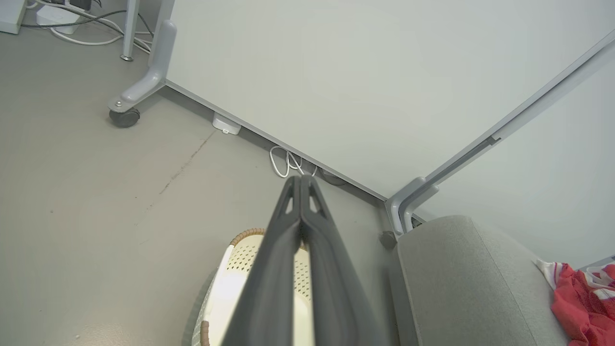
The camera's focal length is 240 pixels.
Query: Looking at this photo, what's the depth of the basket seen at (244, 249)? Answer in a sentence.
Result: The image puts the basket seen at (244, 249) at a depth of 46.8 cm.
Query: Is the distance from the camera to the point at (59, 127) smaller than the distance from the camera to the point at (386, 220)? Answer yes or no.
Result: Yes.
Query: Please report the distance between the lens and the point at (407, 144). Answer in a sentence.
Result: The camera sees the point at (407, 144) at a depth of 80.0 cm.
